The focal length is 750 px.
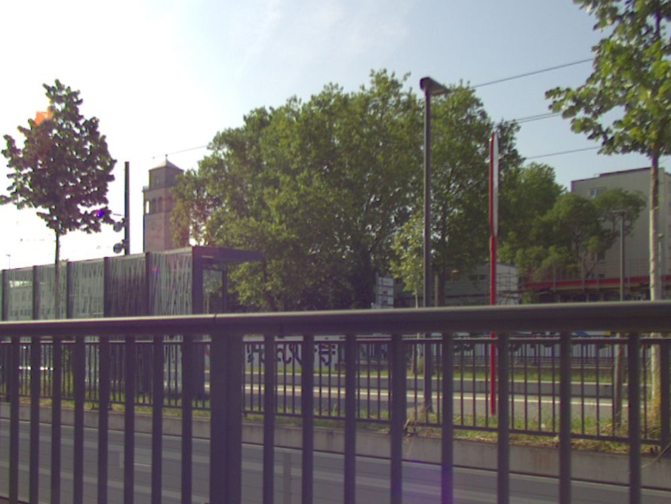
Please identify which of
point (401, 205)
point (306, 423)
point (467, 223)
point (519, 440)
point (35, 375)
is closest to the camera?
point (519, 440)

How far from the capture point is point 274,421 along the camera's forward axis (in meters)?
10.6

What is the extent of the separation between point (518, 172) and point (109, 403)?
2202 inches

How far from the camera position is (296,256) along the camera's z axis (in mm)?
46633

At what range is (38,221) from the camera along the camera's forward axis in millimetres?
13427

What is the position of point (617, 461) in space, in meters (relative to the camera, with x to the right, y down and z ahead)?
(2.42, 1.78, 6.89)

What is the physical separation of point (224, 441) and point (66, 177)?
6.36m

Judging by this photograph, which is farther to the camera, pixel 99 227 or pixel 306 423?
pixel 99 227

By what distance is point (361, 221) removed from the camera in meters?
46.8

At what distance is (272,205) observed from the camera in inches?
1805

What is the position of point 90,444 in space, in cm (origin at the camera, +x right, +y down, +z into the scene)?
(-354, 271, 1038)

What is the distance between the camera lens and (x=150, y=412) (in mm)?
10524

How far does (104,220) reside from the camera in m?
13.7

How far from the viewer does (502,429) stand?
7.62 m

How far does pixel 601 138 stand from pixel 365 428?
160 inches

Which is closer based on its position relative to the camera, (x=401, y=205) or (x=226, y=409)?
(x=226, y=409)

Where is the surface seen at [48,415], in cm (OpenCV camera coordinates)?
(-441, 243, 1098)

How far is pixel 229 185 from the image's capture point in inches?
2077

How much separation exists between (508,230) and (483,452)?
55.2 metres

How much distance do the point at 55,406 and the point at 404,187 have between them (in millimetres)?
35771

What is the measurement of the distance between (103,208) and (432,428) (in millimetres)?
7292

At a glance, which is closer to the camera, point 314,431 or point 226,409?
point 314,431

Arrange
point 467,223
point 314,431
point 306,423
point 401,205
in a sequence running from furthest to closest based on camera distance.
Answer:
point 467,223 → point 401,205 → point 306,423 → point 314,431
